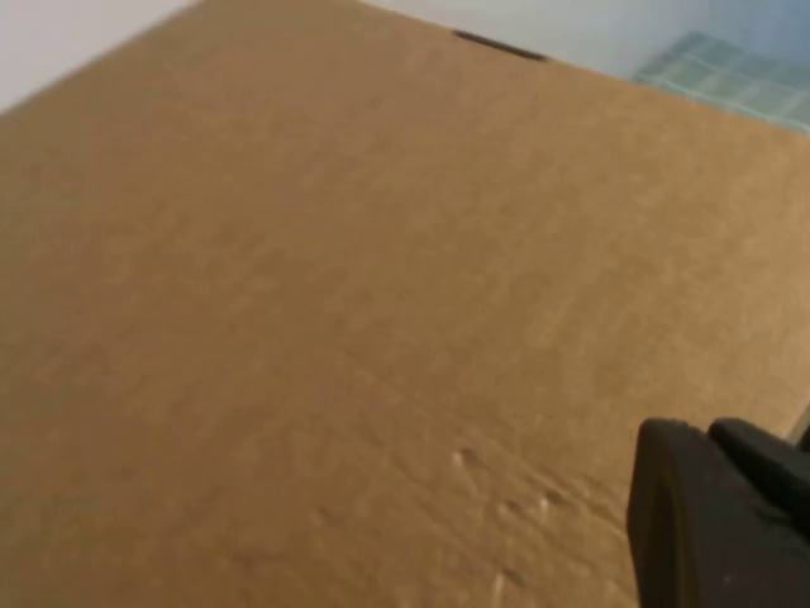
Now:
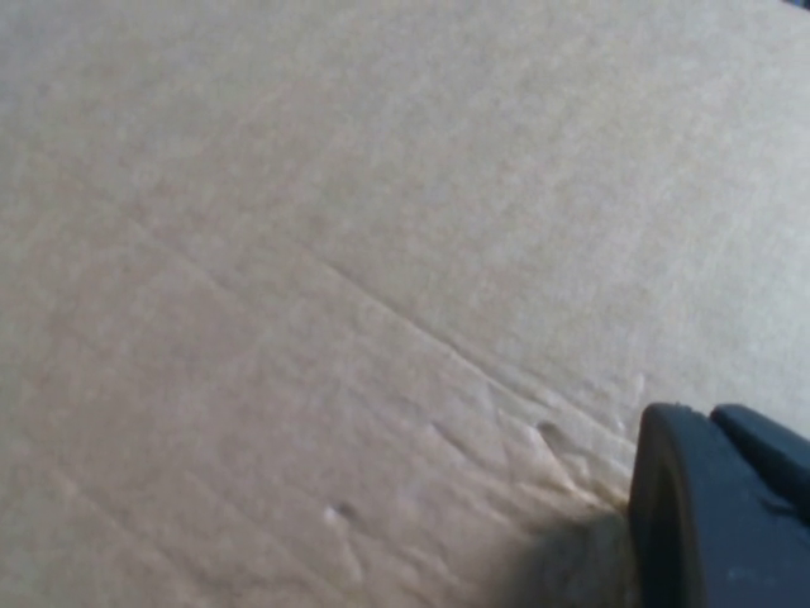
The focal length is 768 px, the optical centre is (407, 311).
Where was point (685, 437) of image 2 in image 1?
on the gripper
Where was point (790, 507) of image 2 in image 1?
on the gripper
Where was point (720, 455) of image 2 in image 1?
on the gripper
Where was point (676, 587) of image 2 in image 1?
on the gripper
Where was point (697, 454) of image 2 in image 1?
on the gripper
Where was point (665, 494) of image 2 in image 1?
on the gripper
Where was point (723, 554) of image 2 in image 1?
on the gripper
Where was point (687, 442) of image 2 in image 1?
on the gripper
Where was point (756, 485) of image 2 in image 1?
on the gripper
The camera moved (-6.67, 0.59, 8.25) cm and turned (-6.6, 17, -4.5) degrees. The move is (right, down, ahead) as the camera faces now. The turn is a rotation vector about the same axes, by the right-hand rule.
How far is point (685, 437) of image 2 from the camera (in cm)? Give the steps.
Match in image 1: it moves with the camera, so can't triangulate
Depth by eye ≈ 10.6 cm
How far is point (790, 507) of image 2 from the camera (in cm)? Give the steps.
Match in image 1: it moves with the camera, so can't triangulate
Depth by eye ≈ 8.9 cm
